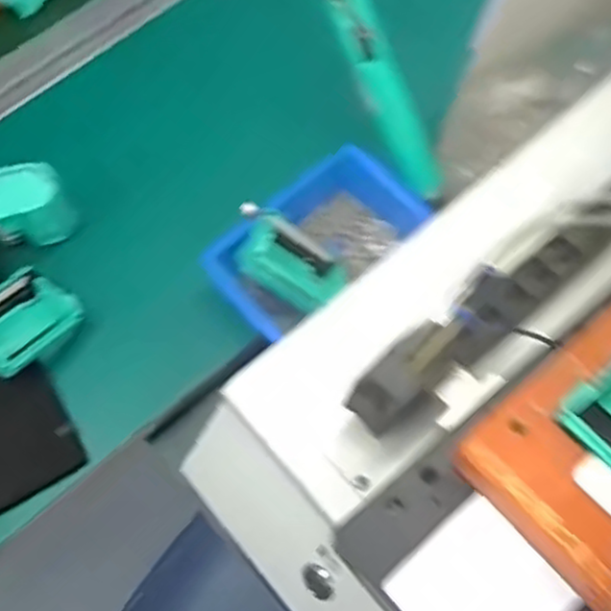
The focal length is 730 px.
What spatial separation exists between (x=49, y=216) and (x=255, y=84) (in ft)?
0.702

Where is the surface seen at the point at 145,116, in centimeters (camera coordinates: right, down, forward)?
(-13.9, -16.4, 63.6)

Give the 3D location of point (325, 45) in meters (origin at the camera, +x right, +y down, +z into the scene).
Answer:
(0.017, -0.227, 0.654)

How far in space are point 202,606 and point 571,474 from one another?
0.345m

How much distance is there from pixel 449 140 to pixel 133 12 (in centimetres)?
31.4

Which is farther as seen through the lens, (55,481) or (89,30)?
(89,30)

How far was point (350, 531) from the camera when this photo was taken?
12.10 inches

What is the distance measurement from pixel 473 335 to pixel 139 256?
0.943ft

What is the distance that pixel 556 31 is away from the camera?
0.573 meters

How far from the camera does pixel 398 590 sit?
0.968ft

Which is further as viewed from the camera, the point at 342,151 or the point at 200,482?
the point at 342,151

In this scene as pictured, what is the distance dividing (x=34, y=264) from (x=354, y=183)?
252 millimetres

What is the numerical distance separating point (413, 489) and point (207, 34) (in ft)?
1.611

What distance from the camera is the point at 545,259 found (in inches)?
16.42

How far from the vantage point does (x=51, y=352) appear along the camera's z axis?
0.524m

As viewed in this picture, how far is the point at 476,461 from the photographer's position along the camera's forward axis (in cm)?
29.7

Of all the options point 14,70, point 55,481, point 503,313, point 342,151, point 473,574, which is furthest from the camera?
point 14,70

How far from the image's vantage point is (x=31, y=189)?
0.508 metres

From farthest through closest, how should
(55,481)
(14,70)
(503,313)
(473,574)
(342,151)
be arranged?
(14,70), (342,151), (55,481), (503,313), (473,574)

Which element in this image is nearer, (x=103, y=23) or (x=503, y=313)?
(x=503, y=313)

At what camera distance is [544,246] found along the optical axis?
16.54 inches

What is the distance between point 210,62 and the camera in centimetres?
65.2

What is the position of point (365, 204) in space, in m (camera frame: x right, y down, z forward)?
(0.045, -0.077, 0.563)
